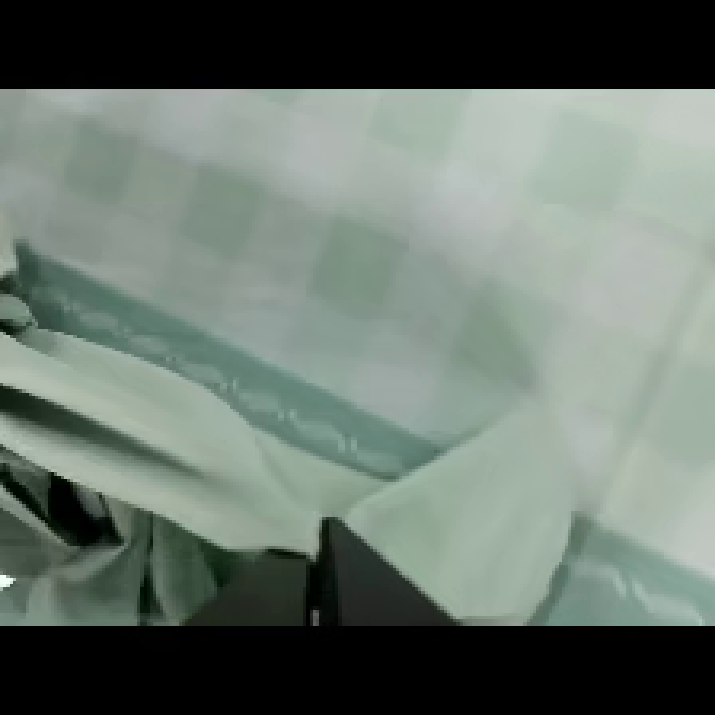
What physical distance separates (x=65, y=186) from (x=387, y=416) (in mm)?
227

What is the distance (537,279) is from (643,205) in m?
0.054

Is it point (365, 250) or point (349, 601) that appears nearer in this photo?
point (349, 601)

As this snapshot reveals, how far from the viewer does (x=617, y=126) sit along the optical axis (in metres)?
0.329

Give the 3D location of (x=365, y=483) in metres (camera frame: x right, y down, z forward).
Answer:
(0.027, 0.043, 0.363)

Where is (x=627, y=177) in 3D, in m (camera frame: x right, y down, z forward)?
(0.142, -0.099, 0.328)

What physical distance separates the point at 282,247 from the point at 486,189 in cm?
10.7

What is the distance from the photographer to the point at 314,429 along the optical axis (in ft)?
1.250

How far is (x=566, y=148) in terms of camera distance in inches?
13.24

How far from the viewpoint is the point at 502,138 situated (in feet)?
1.132

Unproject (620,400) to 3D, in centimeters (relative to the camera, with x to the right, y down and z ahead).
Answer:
(14.0, 0.2, 33.0)

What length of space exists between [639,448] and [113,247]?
0.957 ft

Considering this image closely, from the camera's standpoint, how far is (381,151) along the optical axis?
364 mm

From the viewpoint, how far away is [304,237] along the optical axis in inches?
14.96

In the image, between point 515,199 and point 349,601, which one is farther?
point 515,199

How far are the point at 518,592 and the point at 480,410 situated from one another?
3.38 inches

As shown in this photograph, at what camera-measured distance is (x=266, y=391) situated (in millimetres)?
389

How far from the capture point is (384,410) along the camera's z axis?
368 millimetres

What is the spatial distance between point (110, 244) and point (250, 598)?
315 mm

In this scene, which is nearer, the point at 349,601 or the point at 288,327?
the point at 349,601

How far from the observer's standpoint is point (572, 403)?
0.337m
